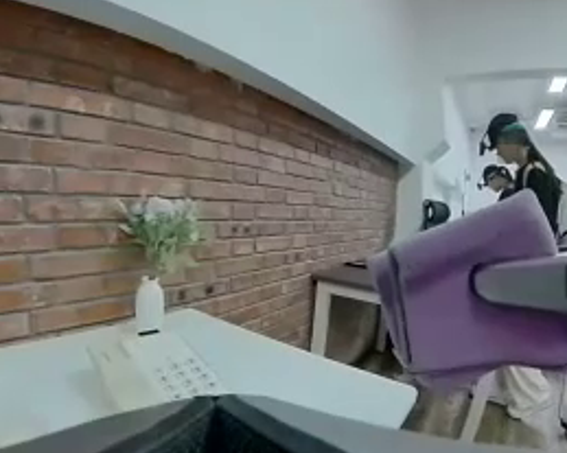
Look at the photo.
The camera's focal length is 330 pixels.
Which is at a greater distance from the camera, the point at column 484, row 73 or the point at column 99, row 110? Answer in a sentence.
The point at column 484, row 73 is more distant.
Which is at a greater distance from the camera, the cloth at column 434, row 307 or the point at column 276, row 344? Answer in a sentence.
The point at column 276, row 344 is more distant.
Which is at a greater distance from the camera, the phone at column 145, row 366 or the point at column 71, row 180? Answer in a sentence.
The point at column 71, row 180 is more distant.
